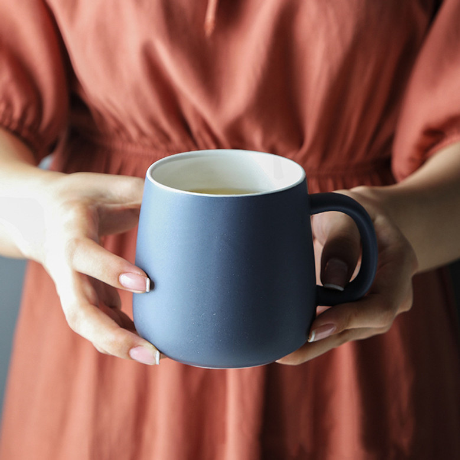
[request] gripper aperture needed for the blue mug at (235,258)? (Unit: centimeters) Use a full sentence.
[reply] The width of the blue mug at (235,258) is 10.7 centimeters.
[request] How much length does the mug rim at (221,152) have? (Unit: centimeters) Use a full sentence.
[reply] The real-world length of the mug rim at (221,152) comes to approximately 8.1 centimeters.
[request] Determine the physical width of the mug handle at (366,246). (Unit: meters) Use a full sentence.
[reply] From the image, the width of the mug handle at (366,246) is estimated at 0.037 meters.
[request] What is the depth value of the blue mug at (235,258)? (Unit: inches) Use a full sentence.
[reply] The distance from the camera to the blue mug at (235,258) is 14.2 inches.
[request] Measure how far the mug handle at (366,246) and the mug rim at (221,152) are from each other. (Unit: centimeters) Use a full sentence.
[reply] The segment joining the mug handle at (366,246) and the mug rim at (221,152) has a length of 9.1 centimeters.
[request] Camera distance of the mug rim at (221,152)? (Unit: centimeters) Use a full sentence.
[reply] The estimated depth of the mug rim at (221,152) from the camera is 41.5 centimeters.
